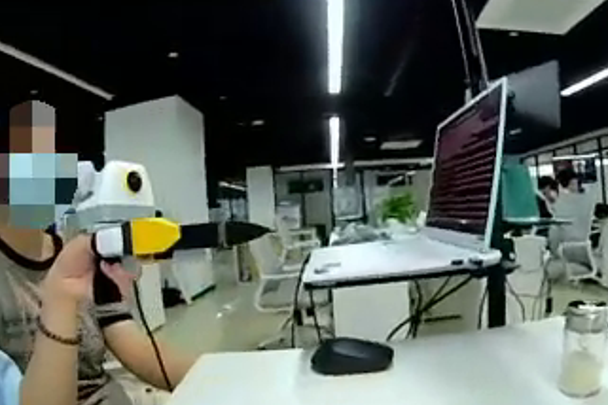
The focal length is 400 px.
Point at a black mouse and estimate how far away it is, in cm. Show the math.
Position in the image: (349, 356)
Endpoints: (311, 356), (393, 356)
Span in pixels = 393 - 311 = 82 px
True span: about 9.9 cm
Distance from the camera = focal length * true span / span in pixels = 400 * 9.9 / 82 = 48.3 cm
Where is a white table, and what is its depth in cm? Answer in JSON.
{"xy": [485, 381], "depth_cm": 39.3}
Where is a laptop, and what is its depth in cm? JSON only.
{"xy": [466, 163], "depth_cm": 60.6}
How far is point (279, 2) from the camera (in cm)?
273.0
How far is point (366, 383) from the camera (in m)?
0.425
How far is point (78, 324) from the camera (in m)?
0.366
